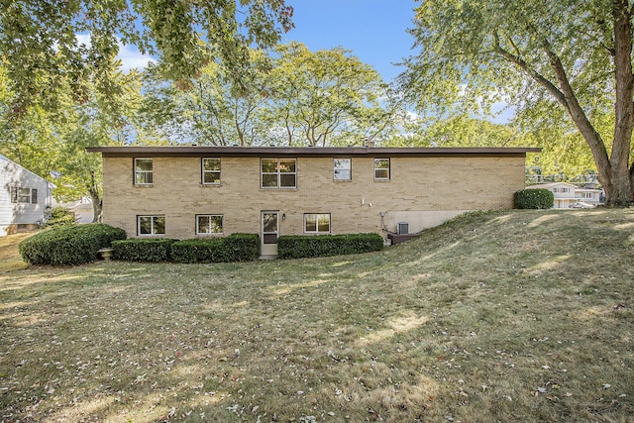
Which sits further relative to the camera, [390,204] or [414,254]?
[390,204]

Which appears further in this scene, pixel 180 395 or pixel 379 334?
pixel 379 334

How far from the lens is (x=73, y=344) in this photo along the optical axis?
479cm

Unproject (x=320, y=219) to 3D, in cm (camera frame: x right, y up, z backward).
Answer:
(17, -39, -1486)

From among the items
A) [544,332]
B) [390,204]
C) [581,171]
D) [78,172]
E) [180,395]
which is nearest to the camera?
[180,395]

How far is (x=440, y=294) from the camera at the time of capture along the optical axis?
6348mm

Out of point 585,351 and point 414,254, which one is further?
point 414,254

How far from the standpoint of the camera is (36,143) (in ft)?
78.5

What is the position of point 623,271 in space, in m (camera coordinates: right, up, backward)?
(5.63, -1.11, -5.52)

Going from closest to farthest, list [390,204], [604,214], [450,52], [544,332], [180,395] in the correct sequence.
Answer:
[180,395]
[544,332]
[604,214]
[450,52]
[390,204]

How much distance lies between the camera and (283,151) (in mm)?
14102

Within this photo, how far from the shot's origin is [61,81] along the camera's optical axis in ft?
18.8

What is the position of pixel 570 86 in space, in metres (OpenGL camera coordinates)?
(10.65, 5.25, -12.65)

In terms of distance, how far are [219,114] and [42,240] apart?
1475 cm

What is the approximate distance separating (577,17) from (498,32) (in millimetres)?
2441

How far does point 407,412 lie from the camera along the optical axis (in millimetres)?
3033

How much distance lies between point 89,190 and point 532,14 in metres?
31.4

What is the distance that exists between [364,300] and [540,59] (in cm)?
1233

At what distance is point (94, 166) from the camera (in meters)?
23.0

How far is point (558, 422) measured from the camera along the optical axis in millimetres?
2742

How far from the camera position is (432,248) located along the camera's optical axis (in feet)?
37.5

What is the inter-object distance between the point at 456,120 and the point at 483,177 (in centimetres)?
385

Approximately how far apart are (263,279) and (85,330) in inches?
176
